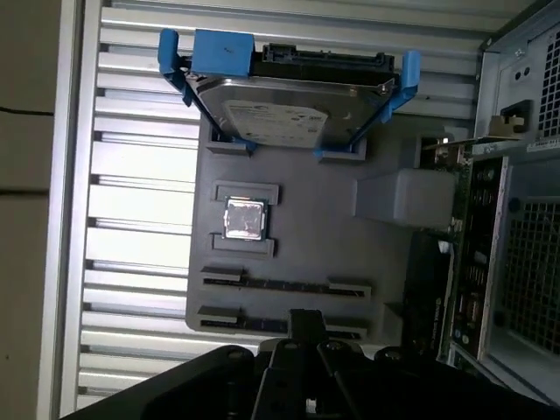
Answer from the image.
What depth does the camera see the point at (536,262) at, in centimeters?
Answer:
The point at (536,262) is at a depth of 21.7 cm.
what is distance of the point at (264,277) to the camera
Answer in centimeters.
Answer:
Along the camera's viewing axis, the point at (264,277) is 30.8 cm out.
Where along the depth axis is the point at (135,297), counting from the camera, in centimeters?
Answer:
Looking through the camera, the point at (135,297) is about 31.8 cm away.
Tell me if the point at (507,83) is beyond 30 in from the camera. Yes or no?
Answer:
no
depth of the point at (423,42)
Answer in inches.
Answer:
The camera sees the point at (423,42) at a depth of 12.1 in.
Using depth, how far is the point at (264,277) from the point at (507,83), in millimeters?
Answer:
distance from the point at (264,277) to the point at (507,83) is roughly 263 mm
